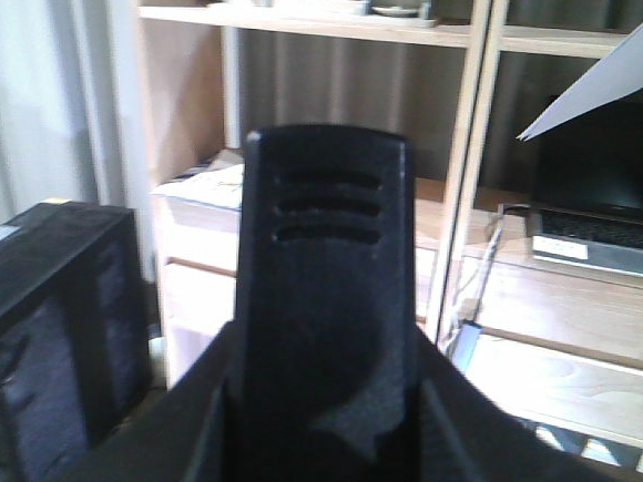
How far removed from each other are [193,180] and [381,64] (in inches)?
18.19

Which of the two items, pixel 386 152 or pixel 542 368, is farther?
pixel 542 368

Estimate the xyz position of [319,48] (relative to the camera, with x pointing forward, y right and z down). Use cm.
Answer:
(116.1, -0.3, -41.5)

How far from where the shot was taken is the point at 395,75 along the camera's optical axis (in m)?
1.145

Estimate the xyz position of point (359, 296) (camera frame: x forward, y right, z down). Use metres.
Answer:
(0.099, 0.007, 0.010)

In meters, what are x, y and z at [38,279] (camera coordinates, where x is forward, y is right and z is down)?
(1.065, -0.547, 0.075)

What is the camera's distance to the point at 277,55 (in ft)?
3.907

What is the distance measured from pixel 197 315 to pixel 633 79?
3.347 feet

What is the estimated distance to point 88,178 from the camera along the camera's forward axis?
148.3 cm

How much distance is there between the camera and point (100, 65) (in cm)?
135.8

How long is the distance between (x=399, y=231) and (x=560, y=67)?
110.6 cm

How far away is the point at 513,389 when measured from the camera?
99.0 centimetres

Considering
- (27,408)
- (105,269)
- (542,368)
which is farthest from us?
(105,269)

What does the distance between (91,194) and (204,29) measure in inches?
26.02

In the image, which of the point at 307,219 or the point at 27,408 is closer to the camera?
the point at 307,219

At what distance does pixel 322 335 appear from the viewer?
0.097 meters

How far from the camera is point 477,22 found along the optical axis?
74.4 centimetres

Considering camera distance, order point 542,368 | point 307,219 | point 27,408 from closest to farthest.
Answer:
point 307,219, point 542,368, point 27,408

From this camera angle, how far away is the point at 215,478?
8.2cm

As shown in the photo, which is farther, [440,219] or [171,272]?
[171,272]

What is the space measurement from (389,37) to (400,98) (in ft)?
1.265

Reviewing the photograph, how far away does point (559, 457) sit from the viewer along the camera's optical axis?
77 mm

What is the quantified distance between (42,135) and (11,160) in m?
0.175
